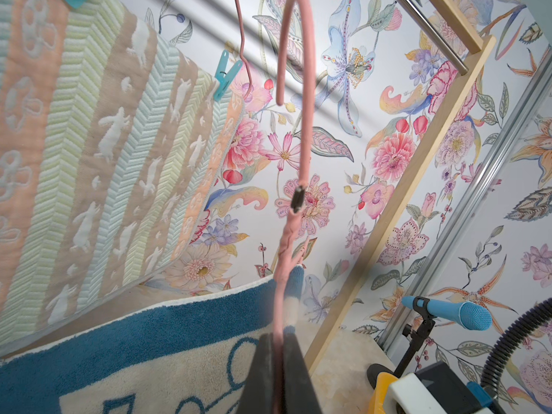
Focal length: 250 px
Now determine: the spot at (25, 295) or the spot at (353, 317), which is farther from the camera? the spot at (353, 317)
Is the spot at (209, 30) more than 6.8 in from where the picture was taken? yes
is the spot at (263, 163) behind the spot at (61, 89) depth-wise yes
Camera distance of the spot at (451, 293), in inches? 28.6 in
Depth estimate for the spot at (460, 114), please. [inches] 25.9 in
